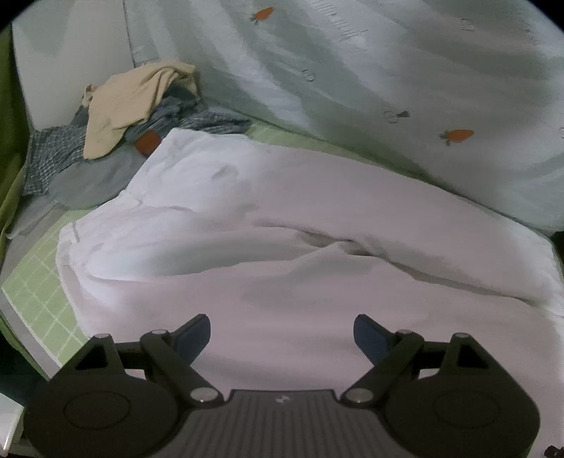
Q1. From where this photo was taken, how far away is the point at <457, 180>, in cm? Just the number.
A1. 49.0

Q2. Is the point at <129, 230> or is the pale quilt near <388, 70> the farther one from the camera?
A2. pale quilt near <388, 70>

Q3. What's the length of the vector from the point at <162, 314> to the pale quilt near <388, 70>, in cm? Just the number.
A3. 53.6

